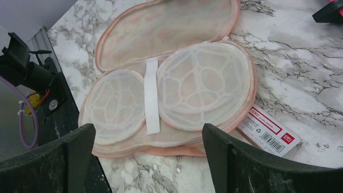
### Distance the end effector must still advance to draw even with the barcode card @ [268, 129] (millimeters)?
approximately 40mm

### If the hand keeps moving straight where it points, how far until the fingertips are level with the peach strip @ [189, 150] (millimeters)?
approximately 38mm

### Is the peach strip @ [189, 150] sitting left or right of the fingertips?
right

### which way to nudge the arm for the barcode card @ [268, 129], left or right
right

